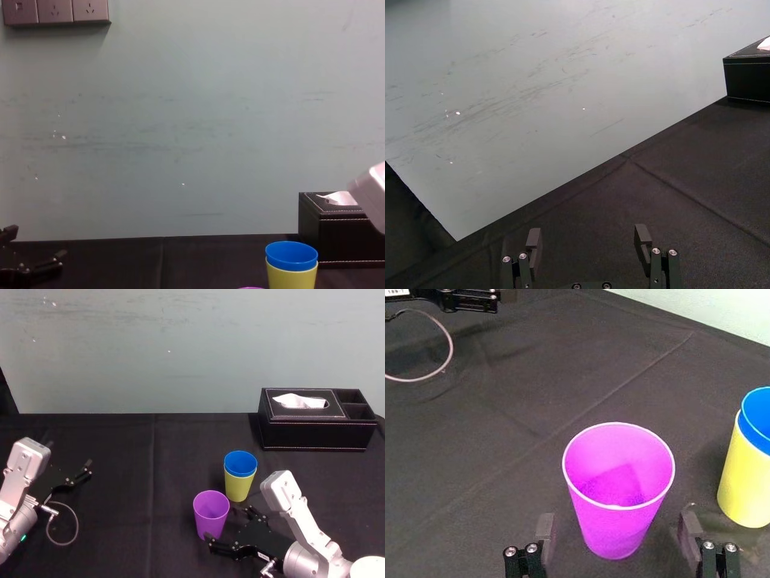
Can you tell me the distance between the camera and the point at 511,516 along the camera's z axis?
0.244m

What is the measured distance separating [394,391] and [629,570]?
0.326 metres

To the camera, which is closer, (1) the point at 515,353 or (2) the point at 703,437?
(2) the point at 703,437

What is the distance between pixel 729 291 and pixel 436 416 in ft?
2.198

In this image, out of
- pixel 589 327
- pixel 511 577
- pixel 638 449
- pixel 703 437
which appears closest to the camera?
pixel 511 577

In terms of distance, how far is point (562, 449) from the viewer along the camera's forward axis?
0.292 m

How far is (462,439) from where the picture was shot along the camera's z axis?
0.306m

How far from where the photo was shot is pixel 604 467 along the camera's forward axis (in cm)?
21.8

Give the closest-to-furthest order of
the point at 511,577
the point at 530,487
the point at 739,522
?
the point at 511,577 → the point at 739,522 → the point at 530,487

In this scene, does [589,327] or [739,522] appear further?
[589,327]

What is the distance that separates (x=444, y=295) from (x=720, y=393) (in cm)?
31.2

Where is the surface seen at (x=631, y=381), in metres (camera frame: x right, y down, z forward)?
(0.066, -0.065, 0.369)

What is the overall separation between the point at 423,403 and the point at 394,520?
0.148 m

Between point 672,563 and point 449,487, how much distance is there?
18.9 centimetres

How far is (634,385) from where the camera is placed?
362 millimetres

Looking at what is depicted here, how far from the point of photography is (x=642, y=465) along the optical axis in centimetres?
20.5

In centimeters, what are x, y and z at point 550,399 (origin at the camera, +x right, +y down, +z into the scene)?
(-3.0, -3.8, 34.7)

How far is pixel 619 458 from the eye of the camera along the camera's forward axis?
0.694 feet

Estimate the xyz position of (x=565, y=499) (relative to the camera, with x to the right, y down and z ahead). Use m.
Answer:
(-0.010, 0.054, 0.253)

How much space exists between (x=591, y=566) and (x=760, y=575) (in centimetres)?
11.7

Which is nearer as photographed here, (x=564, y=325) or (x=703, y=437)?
(x=703, y=437)

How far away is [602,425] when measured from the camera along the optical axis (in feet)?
0.634

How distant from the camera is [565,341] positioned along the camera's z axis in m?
0.442
